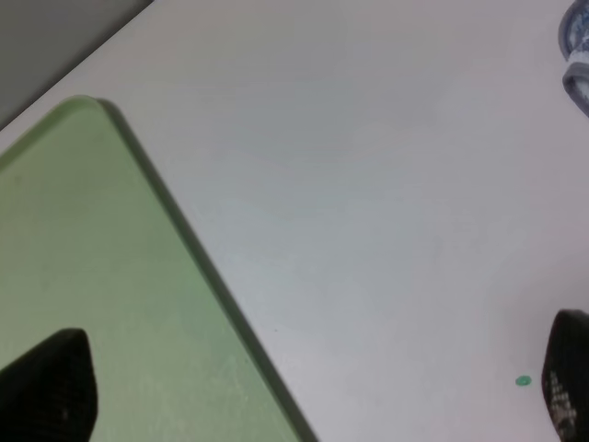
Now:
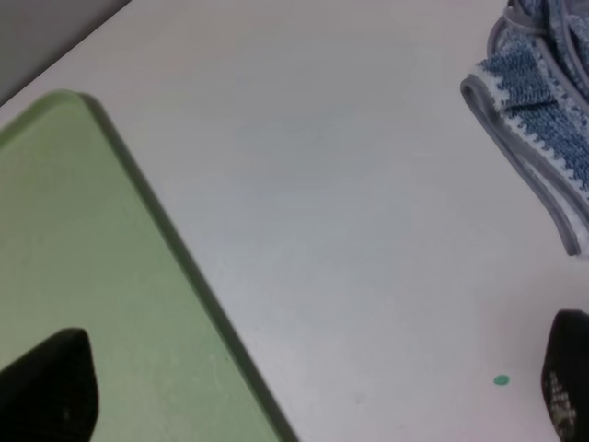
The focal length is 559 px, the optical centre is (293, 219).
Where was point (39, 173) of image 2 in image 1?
[59, 178]
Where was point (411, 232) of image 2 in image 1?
[429, 233]
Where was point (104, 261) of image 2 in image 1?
[124, 265]
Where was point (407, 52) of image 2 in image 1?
[422, 52]
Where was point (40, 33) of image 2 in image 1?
[58, 40]
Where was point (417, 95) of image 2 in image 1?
[433, 95]
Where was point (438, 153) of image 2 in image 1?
[455, 153]
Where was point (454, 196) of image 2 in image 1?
[471, 196]
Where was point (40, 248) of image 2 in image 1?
[61, 252]
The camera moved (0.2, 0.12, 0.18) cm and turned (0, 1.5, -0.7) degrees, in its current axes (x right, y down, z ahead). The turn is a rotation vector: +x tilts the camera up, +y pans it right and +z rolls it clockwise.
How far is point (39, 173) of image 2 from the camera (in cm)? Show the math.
Match in image 1: (59, 178)
Lens distortion: small
Corrected for the turn = (59, 178) rotated by (0, -1.5, 0.7) degrees = (42, 175)
Parallax in x = 42 - 39 = 3 px, too small to triangulate
Estimated depth ≈ 50.7 cm
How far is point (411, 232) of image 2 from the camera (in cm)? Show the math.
Match in image 1: (429, 233)
Lens distortion: small
Corrected for the turn = (429, 233) rotated by (0, -1.5, 0.7) degrees = (413, 234)
Parallax in x = 413 - 411 = 2 px, too small to triangulate
Estimated depth ≈ 38.2 cm
